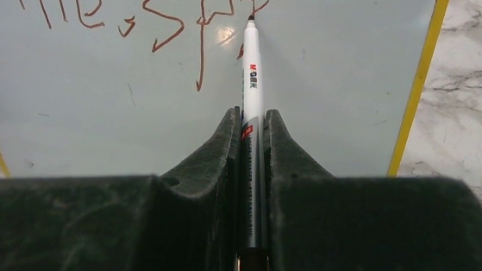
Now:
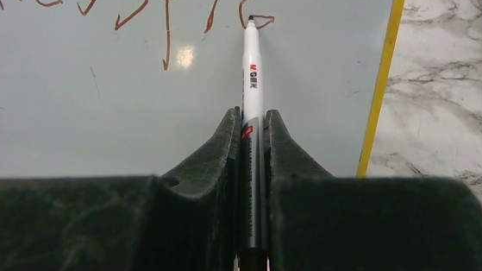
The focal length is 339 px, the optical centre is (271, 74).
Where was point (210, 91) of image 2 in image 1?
hidden
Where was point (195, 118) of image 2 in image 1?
hidden
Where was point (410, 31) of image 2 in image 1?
hidden
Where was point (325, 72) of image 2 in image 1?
[358, 85]
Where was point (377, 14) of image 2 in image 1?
[410, 31]
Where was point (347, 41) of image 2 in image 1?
[381, 57]
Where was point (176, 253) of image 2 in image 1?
on the gripper
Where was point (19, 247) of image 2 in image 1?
on the gripper
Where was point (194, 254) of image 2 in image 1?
on the gripper
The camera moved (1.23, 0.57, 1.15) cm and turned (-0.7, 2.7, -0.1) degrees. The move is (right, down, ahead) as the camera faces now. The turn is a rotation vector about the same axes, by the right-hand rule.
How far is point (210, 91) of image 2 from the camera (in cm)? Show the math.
In image 1: hidden, so can't triangulate
Depth by eye ~ 22.2 cm
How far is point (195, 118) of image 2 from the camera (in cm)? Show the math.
In image 1: hidden, so can't triangulate
Depth by eye ~ 23.6 cm
